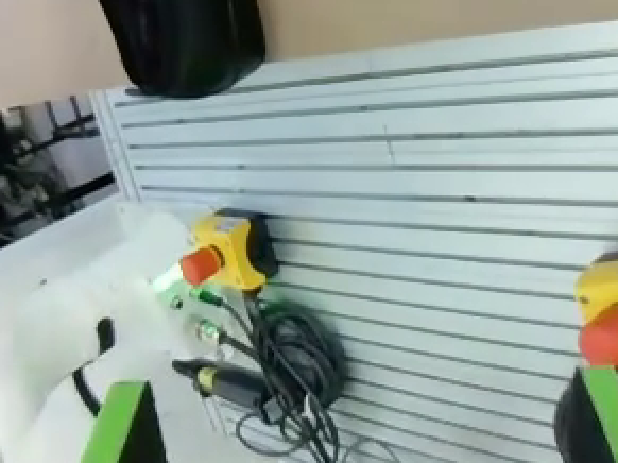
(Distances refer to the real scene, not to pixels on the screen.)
| spatial distance the spot at pixel x=245, y=436 to the spot at pixel x=529, y=332 | 55.8 centimeters |
| the spot at pixel x=546, y=440 camera distance | 74.3 centimeters |
| depth of the spot at pixel x=243, y=245 | 87.6 centimeters |
| the spot at pixel x=255, y=153 or the spot at pixel x=245, y=436 nearer camera | the spot at pixel x=255, y=153 |
| depth at the spot at pixel x=529, y=332 | 69.7 centimeters |
| the spot at pixel x=455, y=143 distance from viewpoint | 66.1 centimeters |
| viewer distance to the spot at pixel x=185, y=423 | 121.4 centimeters |
